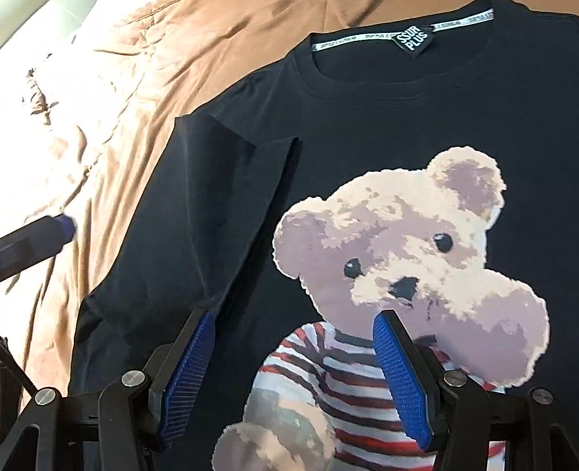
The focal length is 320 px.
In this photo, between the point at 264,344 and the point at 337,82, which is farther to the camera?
the point at 337,82

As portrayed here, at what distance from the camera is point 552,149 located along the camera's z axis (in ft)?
0.370

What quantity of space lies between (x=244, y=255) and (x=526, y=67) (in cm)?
19.8

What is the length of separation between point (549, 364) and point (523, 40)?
186mm

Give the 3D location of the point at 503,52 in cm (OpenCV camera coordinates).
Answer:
(13.1, -11.2, 14.4)

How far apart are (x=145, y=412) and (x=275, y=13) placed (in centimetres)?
36.3

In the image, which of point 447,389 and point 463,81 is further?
point 463,81

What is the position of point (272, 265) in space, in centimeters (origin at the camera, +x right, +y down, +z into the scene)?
(-0.9, 1.6, 16.6)

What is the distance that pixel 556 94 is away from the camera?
117 mm

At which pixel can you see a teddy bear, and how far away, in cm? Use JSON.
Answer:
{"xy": [357, 295], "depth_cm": 13.8}

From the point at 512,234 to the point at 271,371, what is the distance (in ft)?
0.403

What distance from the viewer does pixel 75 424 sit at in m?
0.059

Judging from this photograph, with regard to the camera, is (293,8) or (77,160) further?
(77,160)

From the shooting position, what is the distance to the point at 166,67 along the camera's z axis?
0.378 m

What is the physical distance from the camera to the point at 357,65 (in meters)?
0.197

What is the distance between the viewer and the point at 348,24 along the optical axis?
8.76 inches

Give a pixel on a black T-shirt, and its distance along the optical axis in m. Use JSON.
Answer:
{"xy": [533, 152], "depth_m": 0.118}

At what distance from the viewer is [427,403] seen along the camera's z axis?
67 millimetres

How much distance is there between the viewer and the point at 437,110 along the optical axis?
0.155 m
